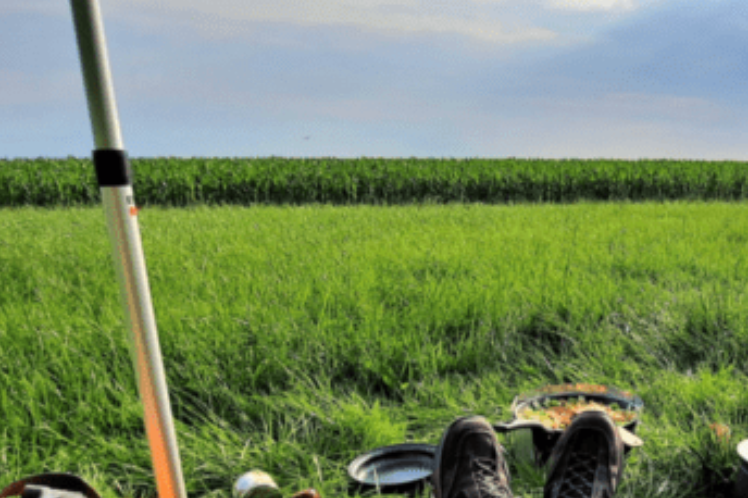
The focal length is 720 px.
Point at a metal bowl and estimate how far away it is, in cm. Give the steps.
Position in the image: (394, 468)
Edges: (351, 477), (433, 462)
Size in pixels = √((433 − 351)² + (477 − 462)²) = 83 px
Physical size ≈ 15.3 cm
Distance = focal length × physical size ÷ size in pixels = 720 × 15.3 ÷ 83 = 132.7 cm
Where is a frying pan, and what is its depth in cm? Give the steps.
Position in the image: (559, 399)
Edges: (494, 425), (642, 405)
Size in pixels = √((642 − 494)² + (425 − 405)²) = 149 px
Physical size ≈ 28.8 cm
Distance = focal length × physical size ÷ size in pixels = 720 × 28.8 ÷ 149 = 139.2 cm
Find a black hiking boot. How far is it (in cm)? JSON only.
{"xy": [470, 492], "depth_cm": 104.3}
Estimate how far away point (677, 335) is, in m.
1.845
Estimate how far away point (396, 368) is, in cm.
166.8
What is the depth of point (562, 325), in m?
1.898
